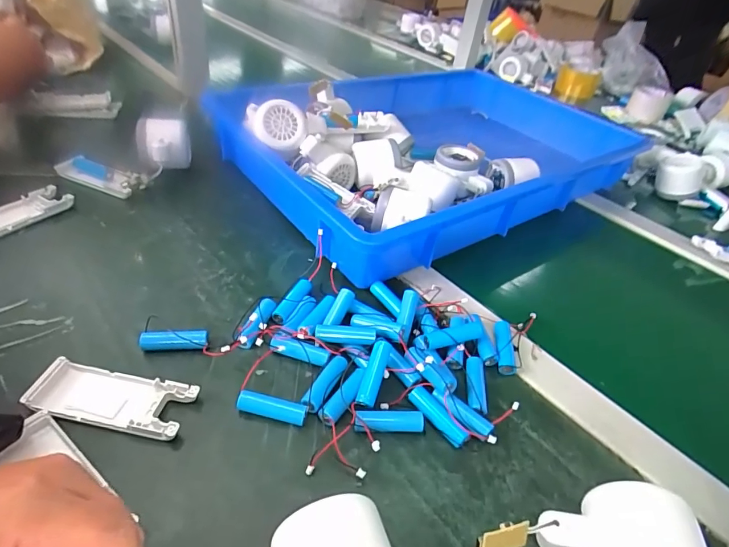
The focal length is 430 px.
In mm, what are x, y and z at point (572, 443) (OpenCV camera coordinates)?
(156, 128, 321)

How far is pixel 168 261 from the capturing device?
41.9 cm

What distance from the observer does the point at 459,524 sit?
0.268 metres

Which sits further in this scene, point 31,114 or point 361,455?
point 31,114

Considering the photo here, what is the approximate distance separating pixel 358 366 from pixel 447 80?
632mm

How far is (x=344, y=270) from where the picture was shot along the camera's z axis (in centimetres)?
42.1

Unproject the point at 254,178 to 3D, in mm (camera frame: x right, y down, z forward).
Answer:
(-130, -113, 508)

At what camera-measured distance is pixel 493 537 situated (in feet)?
0.748

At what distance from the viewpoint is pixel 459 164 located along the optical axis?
0.541m

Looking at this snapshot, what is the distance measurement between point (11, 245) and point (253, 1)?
1.883 meters

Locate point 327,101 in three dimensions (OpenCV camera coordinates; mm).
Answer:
(-52, -244, 605)

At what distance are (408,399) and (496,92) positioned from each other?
651mm

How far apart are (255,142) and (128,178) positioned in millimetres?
156

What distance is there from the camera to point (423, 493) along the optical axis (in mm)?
280

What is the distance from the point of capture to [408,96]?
0.766 m

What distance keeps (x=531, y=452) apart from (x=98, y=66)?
2.870 feet

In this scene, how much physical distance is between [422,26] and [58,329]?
4.005 ft

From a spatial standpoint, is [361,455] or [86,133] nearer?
[361,455]

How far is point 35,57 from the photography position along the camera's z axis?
1.735ft

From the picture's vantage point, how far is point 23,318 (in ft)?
1.139

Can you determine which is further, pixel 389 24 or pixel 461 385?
pixel 389 24

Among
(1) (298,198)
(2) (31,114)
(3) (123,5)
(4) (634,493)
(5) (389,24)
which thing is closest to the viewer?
(4) (634,493)

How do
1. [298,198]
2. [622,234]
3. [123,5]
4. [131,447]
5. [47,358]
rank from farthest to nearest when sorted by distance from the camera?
[123,5], [622,234], [298,198], [47,358], [131,447]
